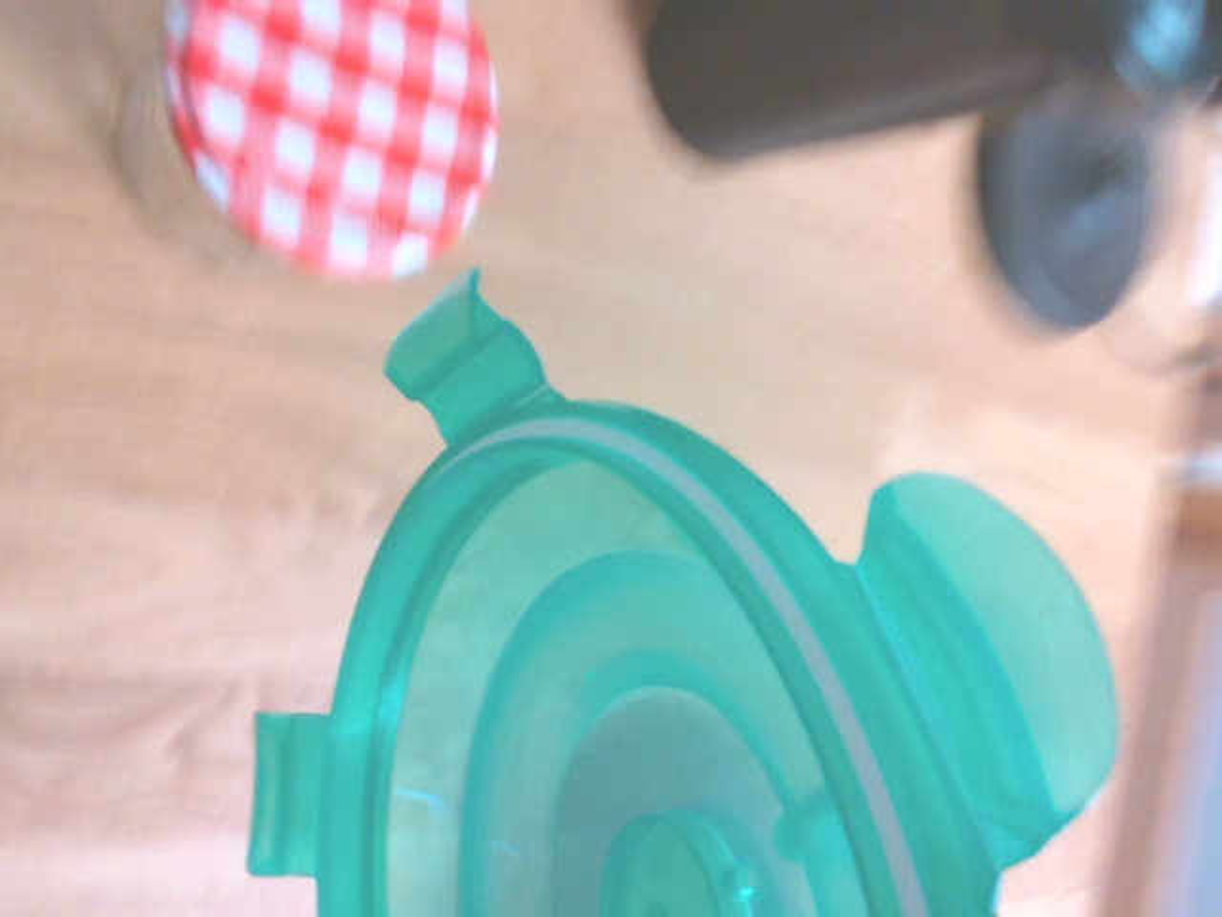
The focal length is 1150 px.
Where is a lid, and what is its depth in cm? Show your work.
Position in the image: (337, 123)
Opposite edges: (178, 139), (495, 139)
Apparent size = 495 - 178 = 317 px
Real size ≈ 8.1 cm
Depth = focal length × real size / apparent size = 1150 × 8.1 / 317 = 29.4 cm
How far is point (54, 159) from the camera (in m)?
0.338
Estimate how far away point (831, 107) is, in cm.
39.9
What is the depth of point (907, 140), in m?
0.537
